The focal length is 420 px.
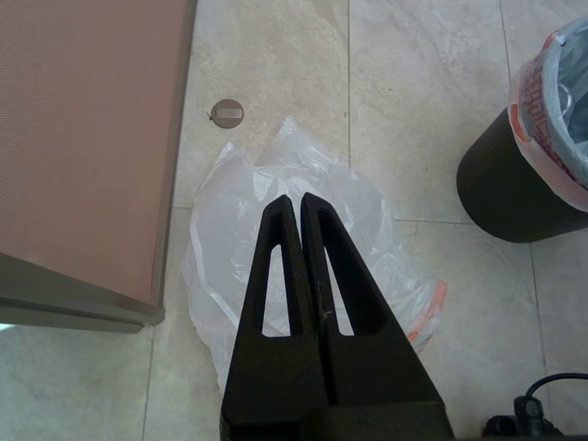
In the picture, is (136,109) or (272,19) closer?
(136,109)

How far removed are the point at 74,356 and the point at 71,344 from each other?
18 millimetres

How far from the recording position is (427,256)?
2.413ft

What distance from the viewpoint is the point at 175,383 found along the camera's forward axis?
0.622m

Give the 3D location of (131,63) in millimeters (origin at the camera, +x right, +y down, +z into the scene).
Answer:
(-181, -175, 462)

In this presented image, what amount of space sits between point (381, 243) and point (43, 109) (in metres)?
0.504

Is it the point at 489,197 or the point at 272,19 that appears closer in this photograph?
the point at 489,197

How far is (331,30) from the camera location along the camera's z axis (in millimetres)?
884

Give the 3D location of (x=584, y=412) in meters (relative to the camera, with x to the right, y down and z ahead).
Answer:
(0.447, 0.297, 0.685)

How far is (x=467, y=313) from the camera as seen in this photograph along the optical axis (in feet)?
2.337

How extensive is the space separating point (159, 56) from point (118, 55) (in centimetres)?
17.7

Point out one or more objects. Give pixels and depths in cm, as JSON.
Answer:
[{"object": "new bag", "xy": [235, 234], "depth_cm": 51.8}, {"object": "brown panel", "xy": [10, 118], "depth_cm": 24.0}]

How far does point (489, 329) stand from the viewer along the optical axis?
708 mm

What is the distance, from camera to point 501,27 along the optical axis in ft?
3.068

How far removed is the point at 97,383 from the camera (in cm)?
60.9

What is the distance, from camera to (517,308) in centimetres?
72.1

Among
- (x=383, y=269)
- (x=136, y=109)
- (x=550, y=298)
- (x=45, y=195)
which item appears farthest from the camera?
(x=550, y=298)

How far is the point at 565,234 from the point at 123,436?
0.791 m
